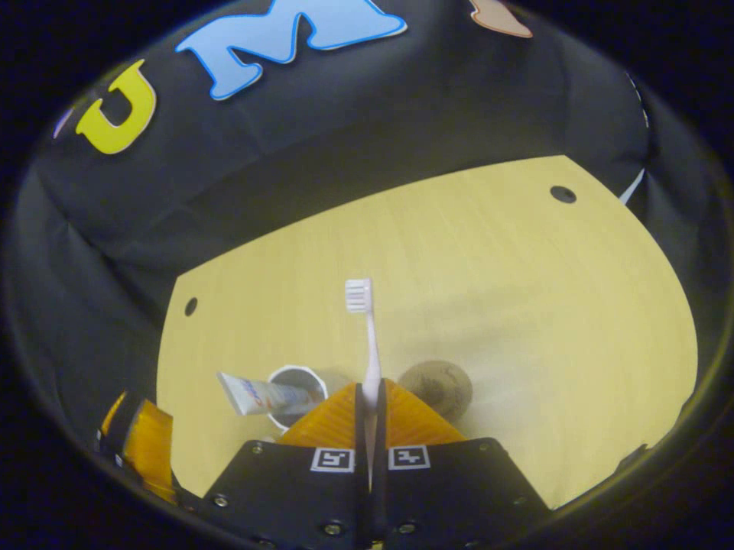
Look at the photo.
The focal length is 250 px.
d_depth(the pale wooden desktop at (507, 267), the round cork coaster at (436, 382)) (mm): 61
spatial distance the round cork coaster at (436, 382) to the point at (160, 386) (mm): 646
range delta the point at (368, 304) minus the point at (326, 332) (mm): -201
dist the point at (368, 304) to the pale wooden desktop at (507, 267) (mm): 260
